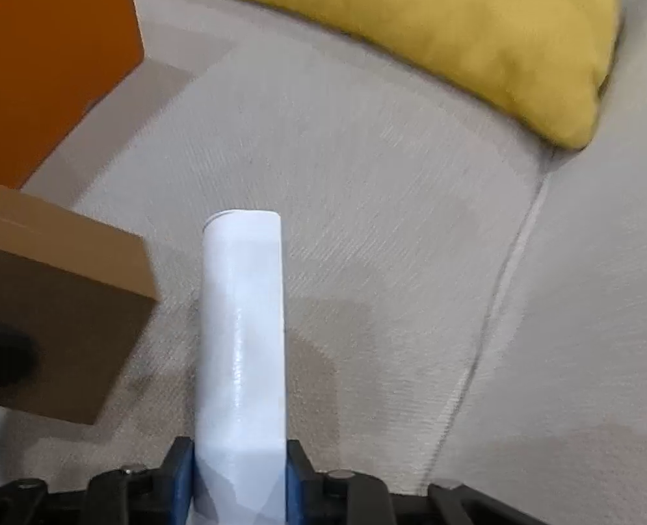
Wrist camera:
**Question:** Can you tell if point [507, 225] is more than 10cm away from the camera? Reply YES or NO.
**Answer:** YES.

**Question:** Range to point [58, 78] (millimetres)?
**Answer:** 271mm.

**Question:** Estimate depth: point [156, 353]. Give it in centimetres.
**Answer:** 23.4cm.

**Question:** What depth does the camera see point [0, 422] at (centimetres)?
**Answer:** 20.1cm.

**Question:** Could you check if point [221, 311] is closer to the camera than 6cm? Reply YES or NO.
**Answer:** NO.

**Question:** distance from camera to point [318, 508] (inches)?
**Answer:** 3.5in.

